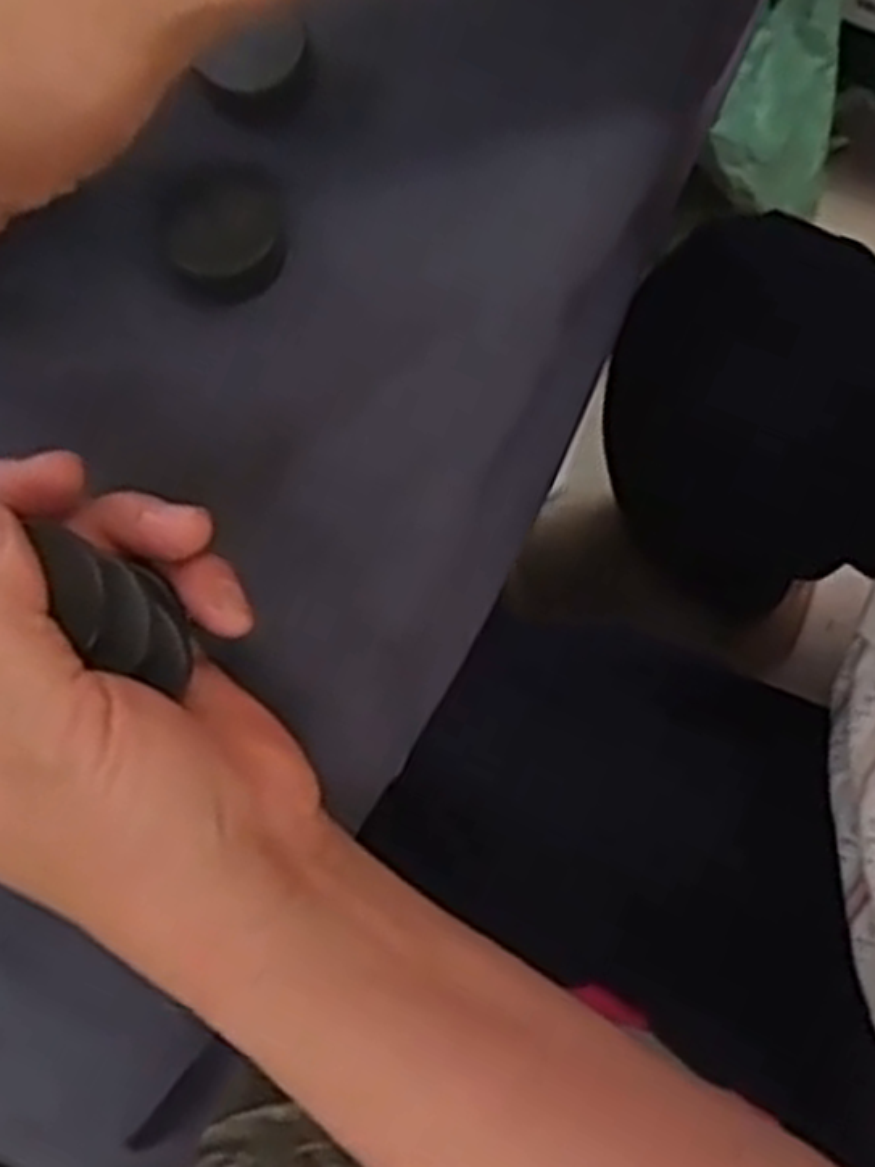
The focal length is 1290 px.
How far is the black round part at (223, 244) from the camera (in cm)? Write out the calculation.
Edge pixels: (224, 169), (223, 304)
Physical size ≈ 3.7 cm
Size in the image = √((224 − 223)² + (304 − 169)²) = 135 px
Depth = focal length × physical size / size in the image = 1290 × 3.7 / 135 = 35.4 cm
